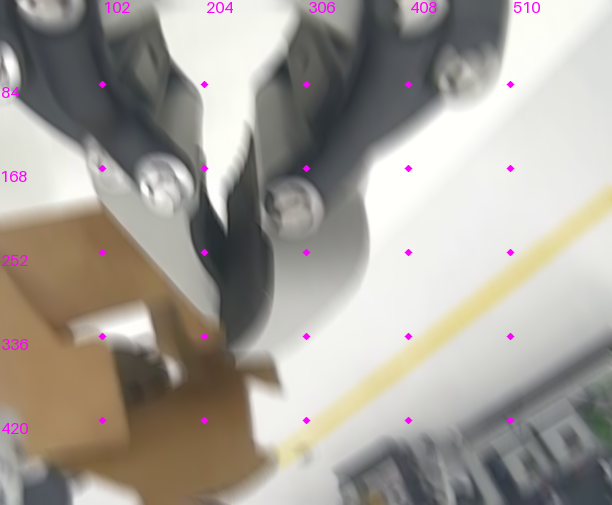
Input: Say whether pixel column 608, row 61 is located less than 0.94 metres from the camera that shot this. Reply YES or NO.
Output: NO
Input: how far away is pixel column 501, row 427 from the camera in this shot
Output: 2.90 metres
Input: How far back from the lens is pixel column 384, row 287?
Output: 1.81 metres
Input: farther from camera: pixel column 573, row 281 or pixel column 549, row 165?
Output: Pixel column 573, row 281
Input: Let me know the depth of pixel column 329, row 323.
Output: 1.86 metres
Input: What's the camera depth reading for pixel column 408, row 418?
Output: 2.73 metres
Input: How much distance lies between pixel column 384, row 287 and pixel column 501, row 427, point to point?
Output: 1.65 metres
